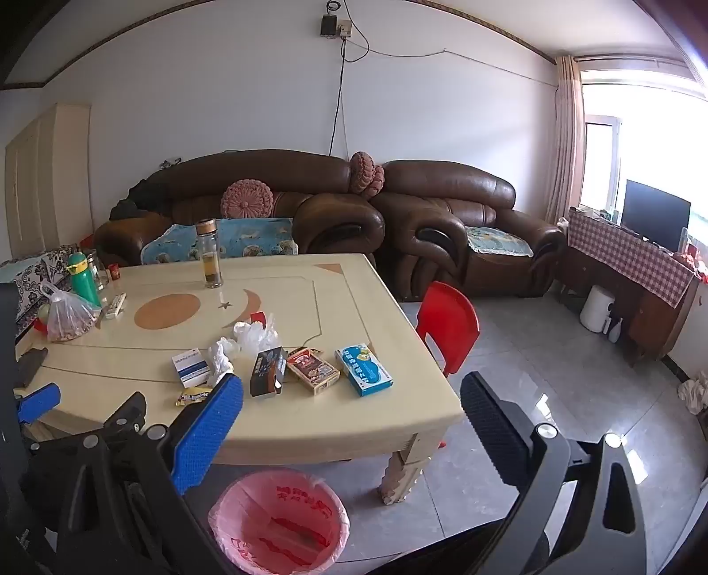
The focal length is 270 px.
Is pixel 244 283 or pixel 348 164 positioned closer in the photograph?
pixel 244 283

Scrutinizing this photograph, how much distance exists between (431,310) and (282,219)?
46.33 inches

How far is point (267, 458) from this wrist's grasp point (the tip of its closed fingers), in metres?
0.344

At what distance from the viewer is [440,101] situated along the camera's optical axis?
1.835 metres

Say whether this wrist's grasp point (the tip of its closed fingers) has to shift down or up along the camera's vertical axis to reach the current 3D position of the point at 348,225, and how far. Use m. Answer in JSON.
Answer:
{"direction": "up", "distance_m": 0.417}

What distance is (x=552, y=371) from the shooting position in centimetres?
111.3

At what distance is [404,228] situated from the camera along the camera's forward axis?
1461 mm

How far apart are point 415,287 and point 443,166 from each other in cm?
113.7

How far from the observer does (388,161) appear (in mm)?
2040

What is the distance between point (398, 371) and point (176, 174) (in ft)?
6.840

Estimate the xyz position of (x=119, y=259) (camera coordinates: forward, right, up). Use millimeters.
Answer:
(1226, -1444, 243)

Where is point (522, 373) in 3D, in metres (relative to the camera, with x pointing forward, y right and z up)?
(1.120, 0.848, -0.370)

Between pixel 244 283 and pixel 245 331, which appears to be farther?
pixel 244 283

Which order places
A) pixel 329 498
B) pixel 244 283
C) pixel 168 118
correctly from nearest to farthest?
pixel 329 498 < pixel 244 283 < pixel 168 118

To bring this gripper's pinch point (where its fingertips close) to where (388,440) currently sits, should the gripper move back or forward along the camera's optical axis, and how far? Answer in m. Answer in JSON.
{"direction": "forward", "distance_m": 0.280}

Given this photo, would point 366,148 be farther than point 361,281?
Yes

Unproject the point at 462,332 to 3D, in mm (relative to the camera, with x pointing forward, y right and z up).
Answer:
(671, 293, -89)

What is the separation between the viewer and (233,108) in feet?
5.316

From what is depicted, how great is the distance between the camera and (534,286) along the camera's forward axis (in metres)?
1.792

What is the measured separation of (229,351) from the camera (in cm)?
46.1

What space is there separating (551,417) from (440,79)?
8.579 ft

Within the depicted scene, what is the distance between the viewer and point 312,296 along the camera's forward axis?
28.81 inches

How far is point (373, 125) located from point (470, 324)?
1.928 metres

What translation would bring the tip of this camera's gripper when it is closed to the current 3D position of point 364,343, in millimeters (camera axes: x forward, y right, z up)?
(435, 26, -57)

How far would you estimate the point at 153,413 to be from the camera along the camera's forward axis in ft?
1.102

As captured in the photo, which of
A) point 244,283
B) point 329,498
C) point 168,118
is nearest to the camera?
point 329,498

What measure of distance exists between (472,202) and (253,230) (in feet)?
5.753
